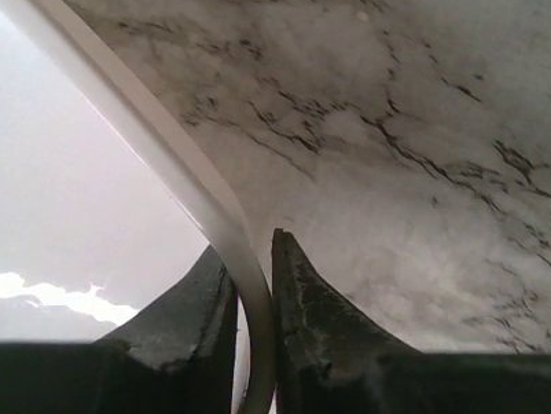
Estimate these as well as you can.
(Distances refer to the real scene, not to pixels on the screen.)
Q1. what is distance between the spot at pixel [444, 138] and the spot at pixel [120, 35]
Answer in a sentence.
A1. As the crow flies, the spot at pixel [444, 138] to the spot at pixel [120, 35] is 0.109 m.

Q2. Distance of the spot at pixel [120, 35] from the lens? Answer in a sentence.
A2. The spot at pixel [120, 35] is at a depth of 0.172 m.

Q3. how far away is the spot at pixel [444, 138] from the camera in this shot
Answer in a sentence.
A3. The spot at pixel [444, 138] sits 0.166 m from the camera.

Q4. Less than 0.1 m between the lens and the spot at pixel [227, 6]? Yes or no?
A4. No

Q5. closest to cam between the spot at pixel [54, 286] and the spot at pixel [283, 0]? Answer in a sentence.
A5. Checking the spot at pixel [54, 286] against the spot at pixel [283, 0], the one with less depth is the spot at pixel [283, 0].

Q6. The spot at pixel [219, 150] — depth? Answer in a sentence.
A6. Looking through the camera, the spot at pixel [219, 150] is about 0.176 m away.

